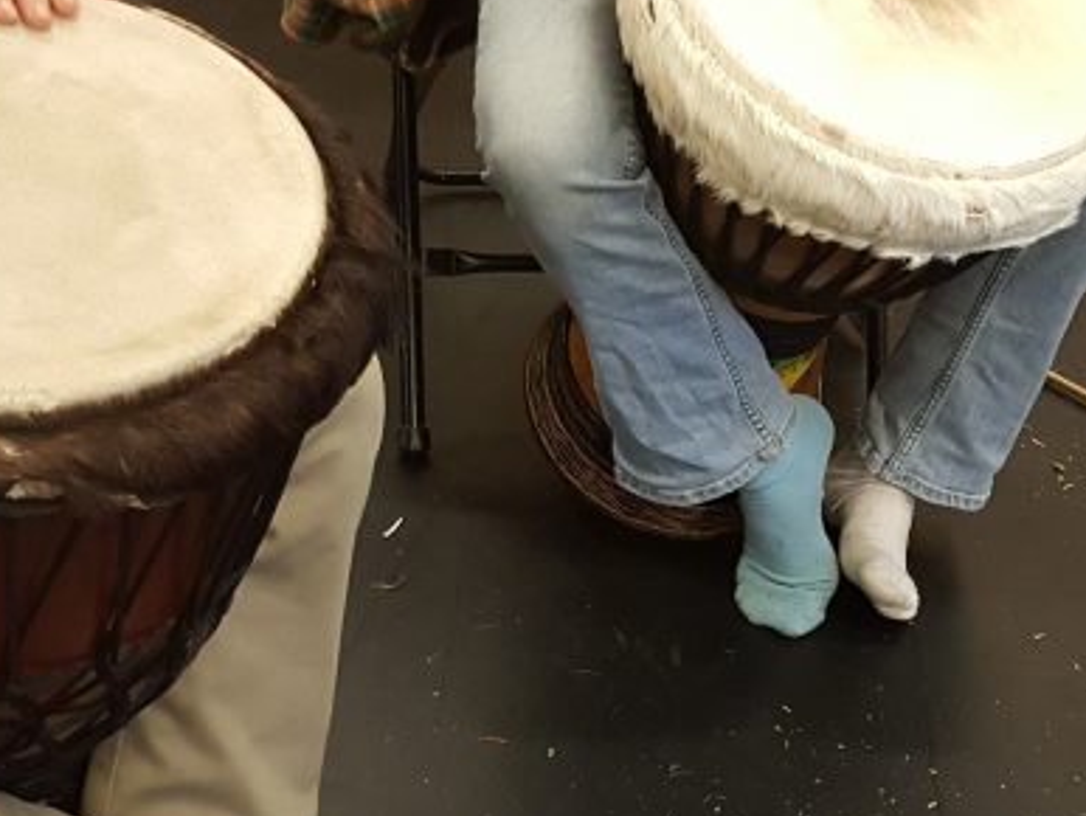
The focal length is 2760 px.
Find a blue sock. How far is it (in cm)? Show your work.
Pixel: (789, 530)
Edges: (777, 631), (803, 400)
Apparent size = sqrt((803 - 777)^2 + (631 - 400)^2) = 232 px
Physical size: about 15.0 cm
Distance = focal length * physical size / apparent size = 2760 * 15.0 / 232 = 178.4 cm
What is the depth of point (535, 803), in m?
1.658
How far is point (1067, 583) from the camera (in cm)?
188.3
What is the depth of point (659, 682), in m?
1.749
